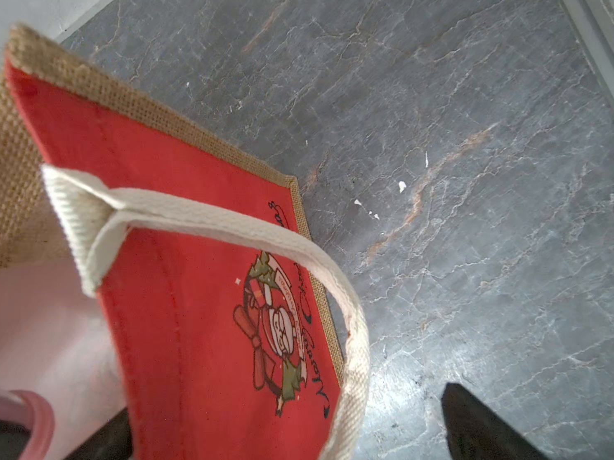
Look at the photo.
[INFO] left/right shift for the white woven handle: 6.2 cm to the left
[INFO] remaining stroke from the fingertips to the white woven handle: 1.1 cm
